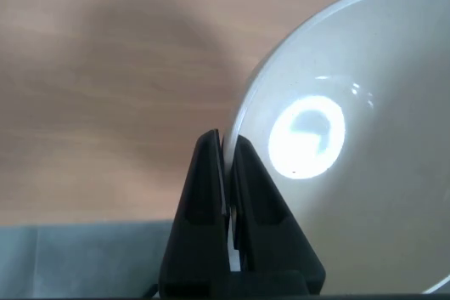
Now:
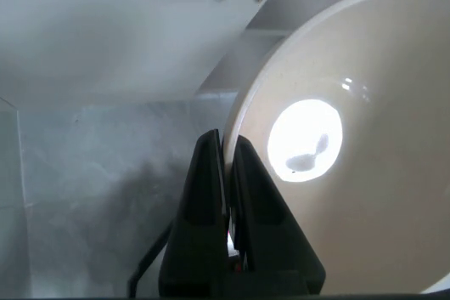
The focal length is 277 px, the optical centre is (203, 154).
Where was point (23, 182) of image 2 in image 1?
[34, 255]
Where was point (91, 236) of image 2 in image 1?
out of view
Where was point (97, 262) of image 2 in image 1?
out of view
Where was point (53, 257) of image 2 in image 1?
out of view
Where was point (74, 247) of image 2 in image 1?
out of view
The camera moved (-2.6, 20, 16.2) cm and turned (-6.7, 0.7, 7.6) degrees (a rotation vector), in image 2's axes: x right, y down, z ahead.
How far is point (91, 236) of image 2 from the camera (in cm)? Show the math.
Match in image 1: out of view, so can't triangulate
Depth by eye: about 72.7 cm
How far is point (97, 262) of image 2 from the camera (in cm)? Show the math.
Match in image 1: out of view, so can't triangulate
Depth by eye: about 72.9 cm
